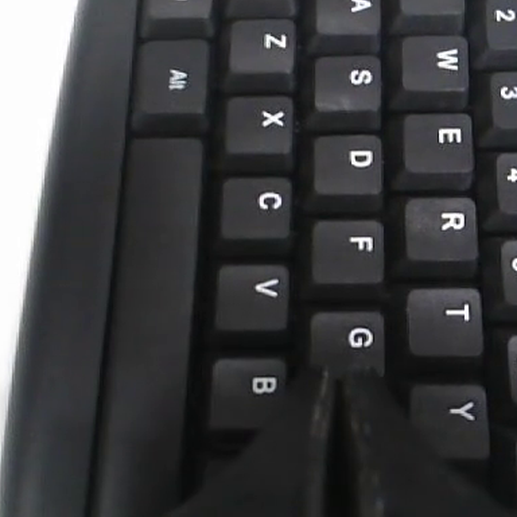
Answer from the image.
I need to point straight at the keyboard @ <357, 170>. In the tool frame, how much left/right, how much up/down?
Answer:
Right 0.005 metres / up 0.043 metres.
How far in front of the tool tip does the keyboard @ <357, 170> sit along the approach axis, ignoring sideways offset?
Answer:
0.036 metres.
